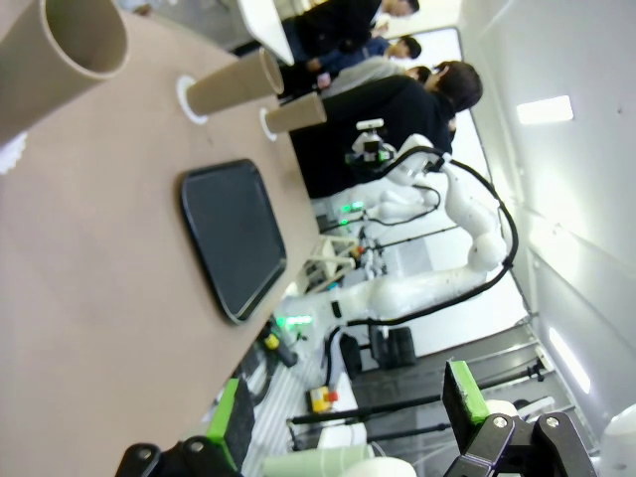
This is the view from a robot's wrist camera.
[request] how much further is the surface at x=115, y=175 than the surface at x=121, y=24 from the cam
Report lengths in meters.
[reply] About 0.18 metres
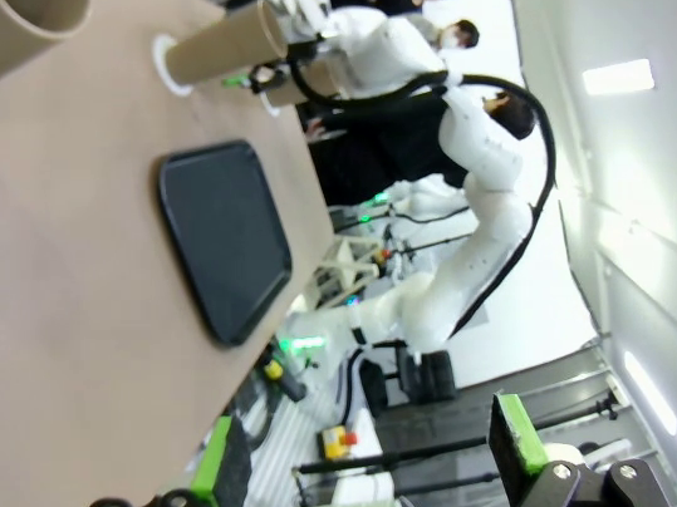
[request] how much further is the surface at x=603, y=326 than the surface at x=94, y=481 from the cam
Report lengths in meters.
[reply] About 3.85 metres
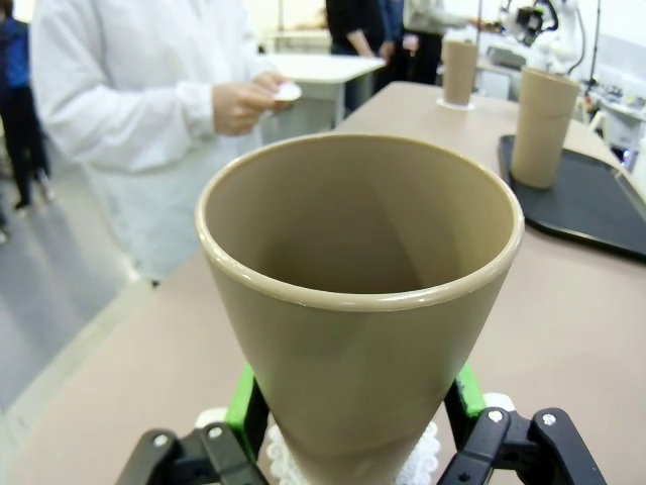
[request] how much further is the surface at x=39, y=290 than the surface at x=312, y=280 from the cam
Report lengths in meters.
[reply] About 1.28 metres
